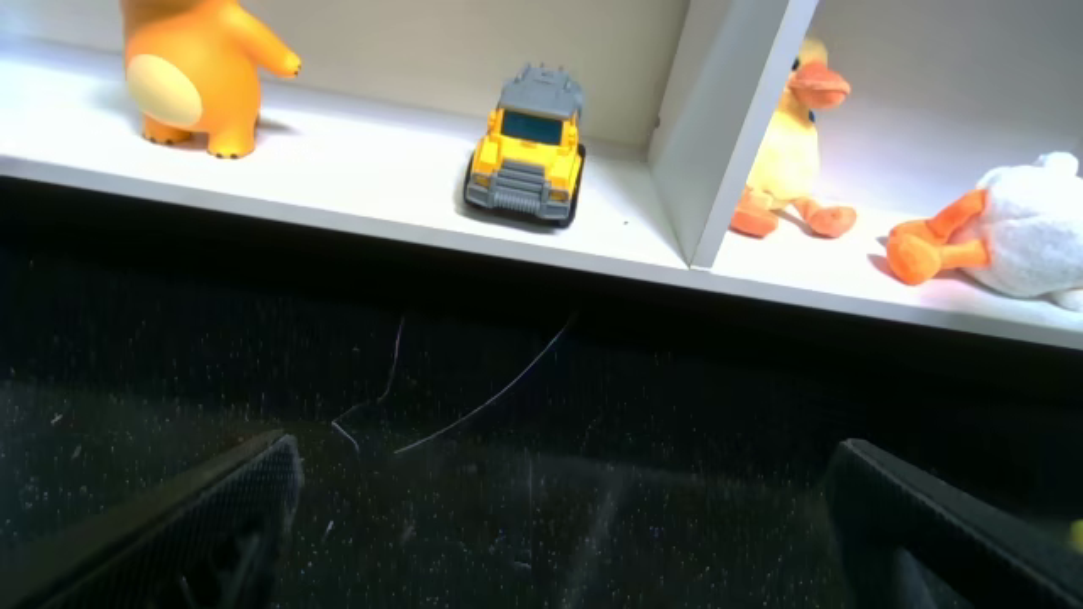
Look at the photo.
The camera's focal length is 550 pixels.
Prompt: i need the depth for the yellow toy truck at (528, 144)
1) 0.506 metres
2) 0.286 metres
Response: 2

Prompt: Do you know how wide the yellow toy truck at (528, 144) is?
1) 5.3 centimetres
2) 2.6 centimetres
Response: 1

